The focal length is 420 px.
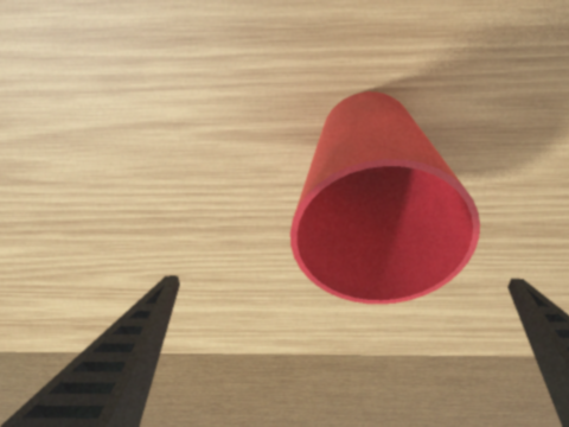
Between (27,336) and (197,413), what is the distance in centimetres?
168.7

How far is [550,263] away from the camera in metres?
0.313

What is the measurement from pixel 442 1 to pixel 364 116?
0.078 meters

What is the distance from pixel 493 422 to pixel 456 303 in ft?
6.029

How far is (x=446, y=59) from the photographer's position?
23.2 centimetres

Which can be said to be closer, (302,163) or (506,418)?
(302,163)

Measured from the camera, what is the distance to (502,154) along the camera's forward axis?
0.862ft

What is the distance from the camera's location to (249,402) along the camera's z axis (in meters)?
1.827

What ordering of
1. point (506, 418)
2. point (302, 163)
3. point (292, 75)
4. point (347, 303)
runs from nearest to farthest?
1. point (292, 75)
2. point (302, 163)
3. point (347, 303)
4. point (506, 418)

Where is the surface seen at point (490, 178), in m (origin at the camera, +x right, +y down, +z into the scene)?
(0.140, -0.024, 0.274)

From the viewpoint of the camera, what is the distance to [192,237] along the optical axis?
331 millimetres

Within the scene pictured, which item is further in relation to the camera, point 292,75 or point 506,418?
point 506,418

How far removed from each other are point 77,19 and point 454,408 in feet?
6.426

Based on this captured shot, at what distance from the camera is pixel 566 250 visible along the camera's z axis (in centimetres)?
30.4

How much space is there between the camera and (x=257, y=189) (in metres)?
0.297

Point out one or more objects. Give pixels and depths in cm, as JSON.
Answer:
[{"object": "cup", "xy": [381, 209], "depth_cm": 24.9}]

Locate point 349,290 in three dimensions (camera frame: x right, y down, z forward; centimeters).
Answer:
(3.2, 3.8, 20.6)

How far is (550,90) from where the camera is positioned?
0.772ft
